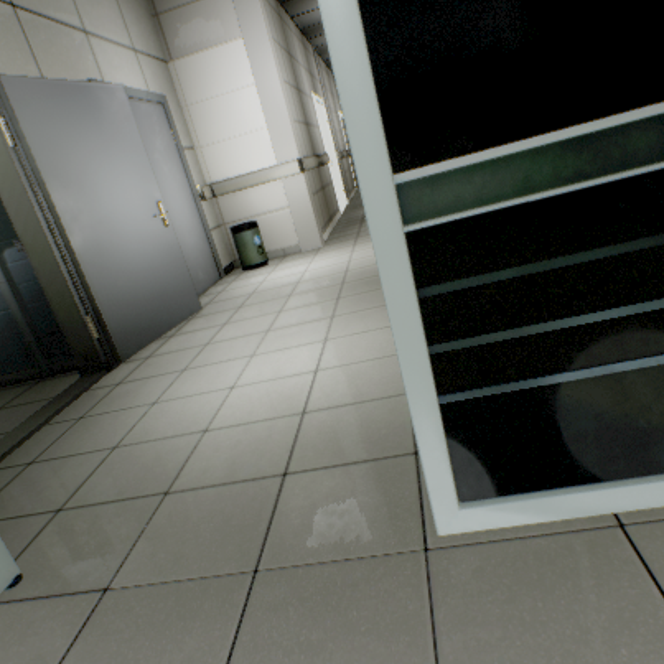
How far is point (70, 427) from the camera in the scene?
3.05 metres

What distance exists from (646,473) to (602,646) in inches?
19.7

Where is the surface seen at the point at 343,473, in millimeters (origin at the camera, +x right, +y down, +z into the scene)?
(39, 517, 1872)

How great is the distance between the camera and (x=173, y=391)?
3.19 metres

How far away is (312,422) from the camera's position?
2.32 metres

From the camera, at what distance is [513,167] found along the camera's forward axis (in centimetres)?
115

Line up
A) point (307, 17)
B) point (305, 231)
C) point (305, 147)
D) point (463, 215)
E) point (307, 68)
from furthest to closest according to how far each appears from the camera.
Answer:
point (307, 68) → point (307, 17) → point (305, 147) → point (305, 231) → point (463, 215)

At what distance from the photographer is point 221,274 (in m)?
6.82

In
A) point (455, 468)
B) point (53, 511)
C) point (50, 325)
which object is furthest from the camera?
point (50, 325)

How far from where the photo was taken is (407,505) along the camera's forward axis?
1.62 m

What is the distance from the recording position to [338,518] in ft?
5.37

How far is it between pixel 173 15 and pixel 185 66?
536mm

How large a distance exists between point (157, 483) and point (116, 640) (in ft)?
2.67

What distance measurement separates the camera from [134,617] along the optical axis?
1.44 metres

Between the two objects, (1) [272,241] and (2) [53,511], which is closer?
(2) [53,511]

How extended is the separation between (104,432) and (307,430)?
1286mm

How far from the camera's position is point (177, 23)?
6537 millimetres

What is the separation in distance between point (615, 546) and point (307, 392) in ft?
5.30

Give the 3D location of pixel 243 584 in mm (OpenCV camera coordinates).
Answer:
(-257, 728, 1459)

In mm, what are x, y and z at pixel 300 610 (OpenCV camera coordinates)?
(-83, 726, 1316)

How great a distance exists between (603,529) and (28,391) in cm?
411

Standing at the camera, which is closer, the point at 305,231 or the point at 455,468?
the point at 455,468

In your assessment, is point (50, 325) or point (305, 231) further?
point (305, 231)
